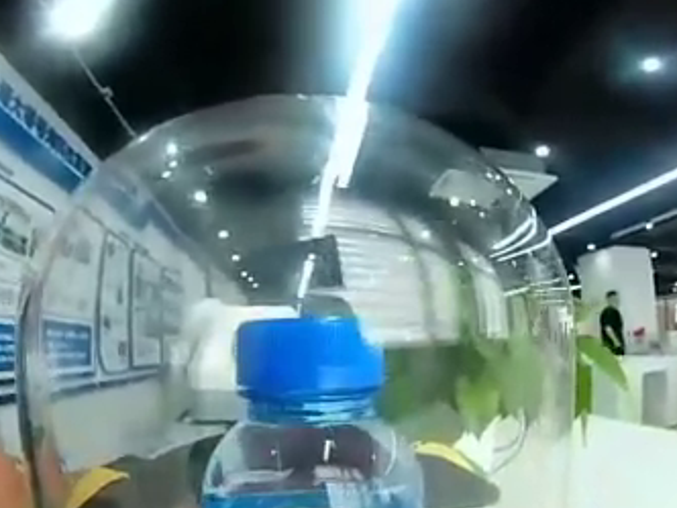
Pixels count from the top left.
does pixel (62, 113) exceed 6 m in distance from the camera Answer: No.
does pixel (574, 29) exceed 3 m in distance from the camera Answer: No.
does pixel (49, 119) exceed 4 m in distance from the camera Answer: No.
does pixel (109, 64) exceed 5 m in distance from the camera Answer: No.
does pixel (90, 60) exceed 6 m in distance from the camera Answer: No.
